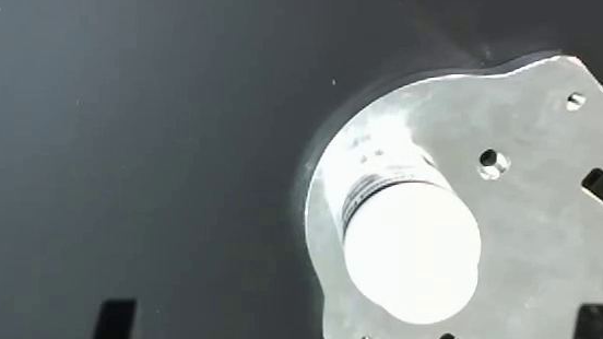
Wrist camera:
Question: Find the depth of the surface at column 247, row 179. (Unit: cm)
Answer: 42.6 cm

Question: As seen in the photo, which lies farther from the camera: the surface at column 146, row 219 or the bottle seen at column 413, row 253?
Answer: the surface at column 146, row 219

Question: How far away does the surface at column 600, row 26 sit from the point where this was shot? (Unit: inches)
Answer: 16.3 in

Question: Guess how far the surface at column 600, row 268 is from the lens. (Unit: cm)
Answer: 43.0 cm

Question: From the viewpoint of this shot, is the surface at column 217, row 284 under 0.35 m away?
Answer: no

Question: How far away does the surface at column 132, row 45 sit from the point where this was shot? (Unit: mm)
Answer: 402 mm

